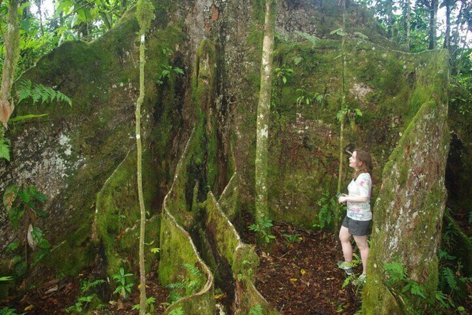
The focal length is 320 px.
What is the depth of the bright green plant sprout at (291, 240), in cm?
586.7
